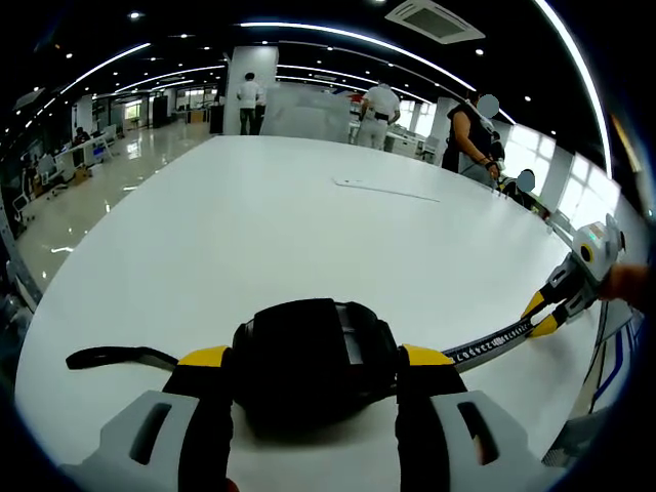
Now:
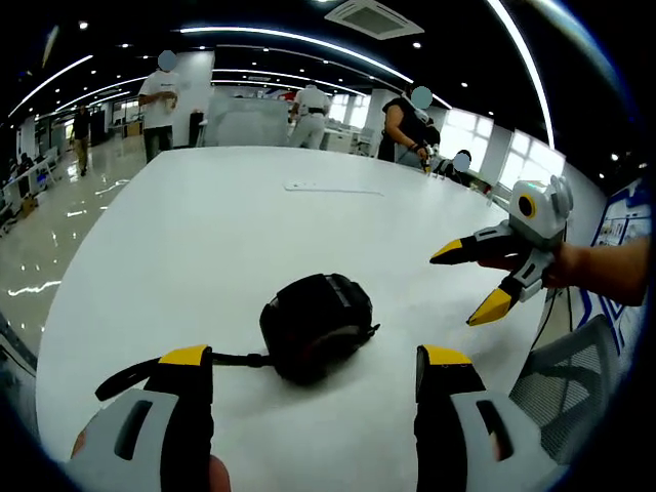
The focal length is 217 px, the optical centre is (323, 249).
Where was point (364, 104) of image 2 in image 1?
[430, 112]
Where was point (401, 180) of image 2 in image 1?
[463, 192]
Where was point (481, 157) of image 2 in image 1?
[543, 179]
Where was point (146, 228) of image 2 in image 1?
[173, 207]
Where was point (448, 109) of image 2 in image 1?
[512, 124]
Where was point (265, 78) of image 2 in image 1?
[331, 77]
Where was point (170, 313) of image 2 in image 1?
[165, 301]
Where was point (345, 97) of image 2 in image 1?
[412, 104]
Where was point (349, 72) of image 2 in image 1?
[413, 77]
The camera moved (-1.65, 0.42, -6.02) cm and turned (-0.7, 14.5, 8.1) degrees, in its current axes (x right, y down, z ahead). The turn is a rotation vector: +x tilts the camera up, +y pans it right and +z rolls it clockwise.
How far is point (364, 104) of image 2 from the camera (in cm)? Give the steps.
Match in image 1: (430, 112)
Lens distortion: too large to triangulate
Estimated depth ≈ 547.4 cm
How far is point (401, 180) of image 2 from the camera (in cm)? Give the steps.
Match in image 1: (463, 192)
Lens distortion: too large to triangulate
Estimated depth ≈ 91.1 cm
